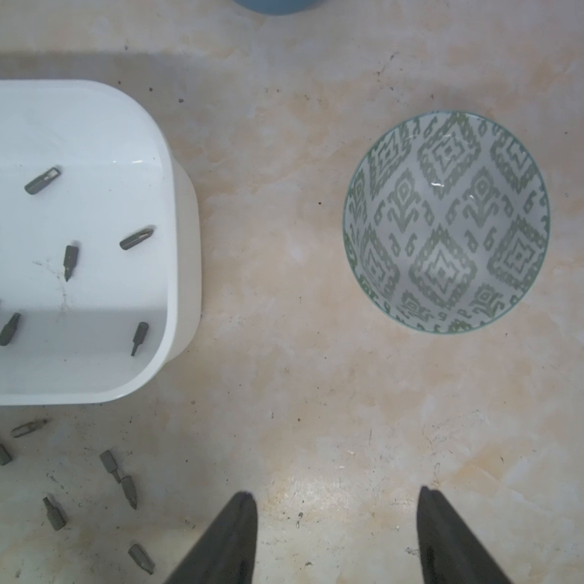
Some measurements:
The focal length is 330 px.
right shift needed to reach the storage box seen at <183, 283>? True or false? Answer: False
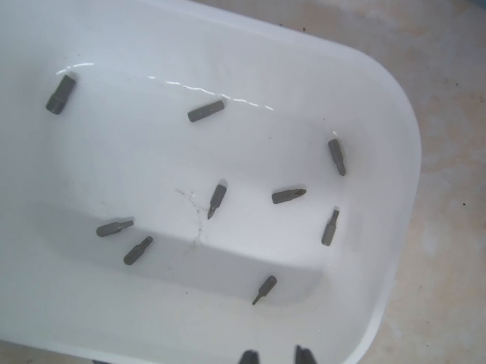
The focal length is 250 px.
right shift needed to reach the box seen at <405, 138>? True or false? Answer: True
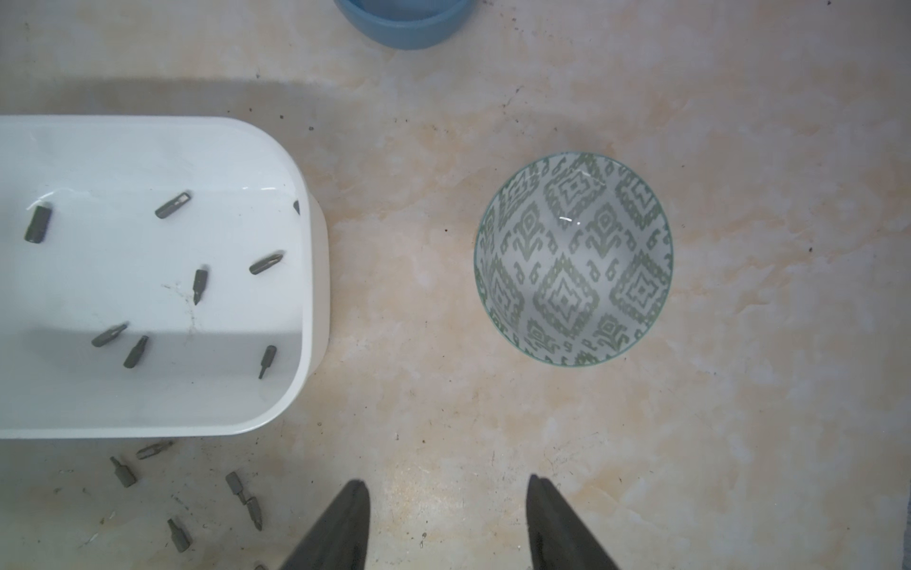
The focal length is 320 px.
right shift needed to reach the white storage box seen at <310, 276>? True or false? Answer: False
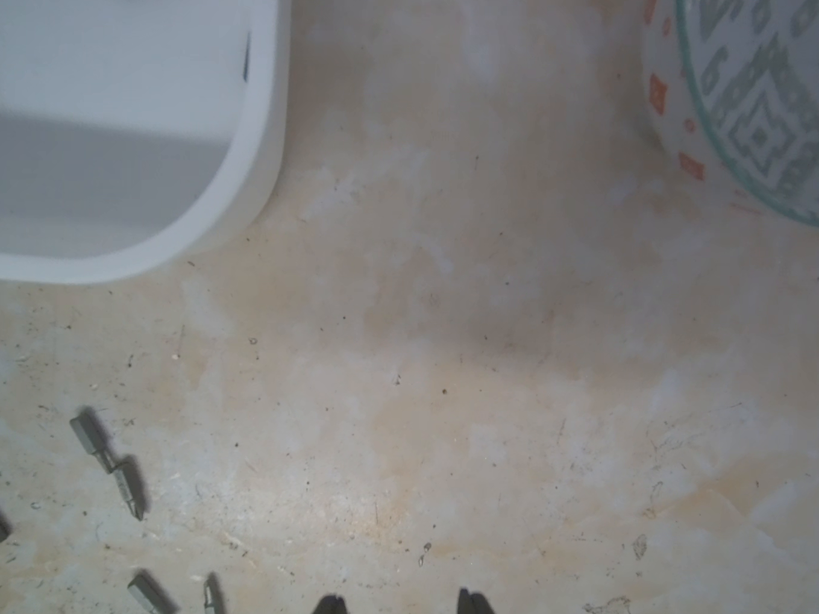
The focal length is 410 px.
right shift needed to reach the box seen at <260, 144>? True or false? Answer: False
